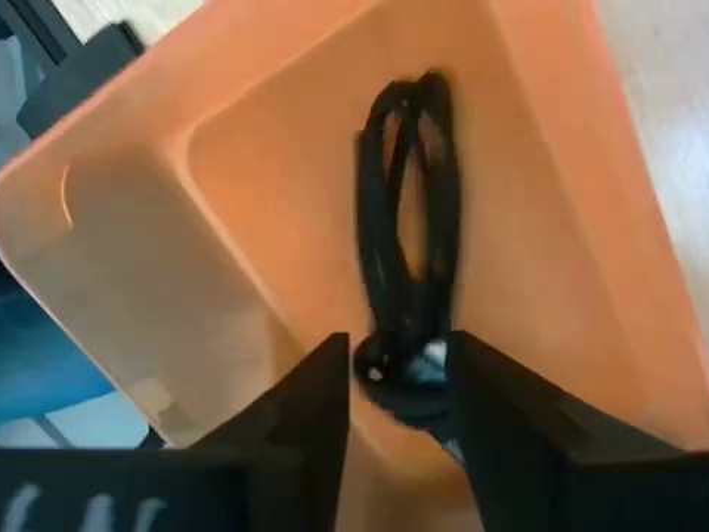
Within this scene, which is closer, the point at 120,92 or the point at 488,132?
the point at 120,92

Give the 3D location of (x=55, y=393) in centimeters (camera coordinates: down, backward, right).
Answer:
(12.7, -46.9, -29.6)

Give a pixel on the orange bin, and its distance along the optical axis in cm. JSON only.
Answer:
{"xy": [245, 222], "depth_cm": 16.8}

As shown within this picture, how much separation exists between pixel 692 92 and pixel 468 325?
9.0 centimetres

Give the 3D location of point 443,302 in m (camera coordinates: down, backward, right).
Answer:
(0.011, -0.145, 0.027)

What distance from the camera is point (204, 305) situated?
15.6 centimetres

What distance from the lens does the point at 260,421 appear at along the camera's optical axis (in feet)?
0.213

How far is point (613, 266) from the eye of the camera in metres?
0.142

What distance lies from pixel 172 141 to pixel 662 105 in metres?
0.142

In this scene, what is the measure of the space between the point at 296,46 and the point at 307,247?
64 millimetres

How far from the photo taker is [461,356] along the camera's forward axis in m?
0.092

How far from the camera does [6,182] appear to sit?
0.102 meters

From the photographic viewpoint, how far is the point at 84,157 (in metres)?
0.116

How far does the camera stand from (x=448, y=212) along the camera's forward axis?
0.142 metres

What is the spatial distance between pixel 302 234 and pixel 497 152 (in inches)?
2.70

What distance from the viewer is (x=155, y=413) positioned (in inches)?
4.98

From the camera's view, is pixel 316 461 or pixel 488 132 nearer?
pixel 316 461

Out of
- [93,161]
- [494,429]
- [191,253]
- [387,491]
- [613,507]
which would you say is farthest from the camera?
[387,491]
